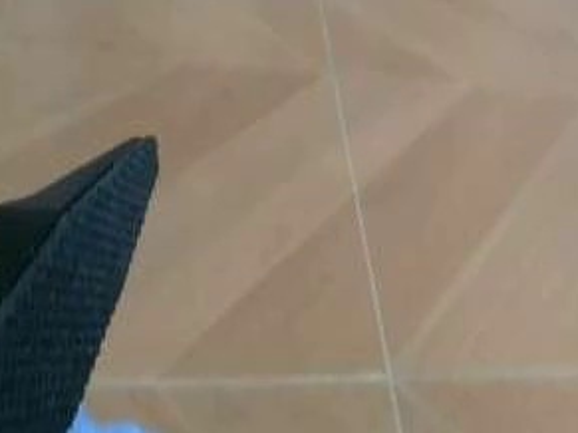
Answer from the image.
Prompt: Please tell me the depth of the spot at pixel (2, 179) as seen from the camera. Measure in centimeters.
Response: In camera coordinates, the spot at pixel (2, 179) has a depth of 67.8 centimeters.

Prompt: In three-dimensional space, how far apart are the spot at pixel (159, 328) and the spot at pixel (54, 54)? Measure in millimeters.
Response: The 3D distance between the spot at pixel (159, 328) and the spot at pixel (54, 54) comes to 374 millimeters.

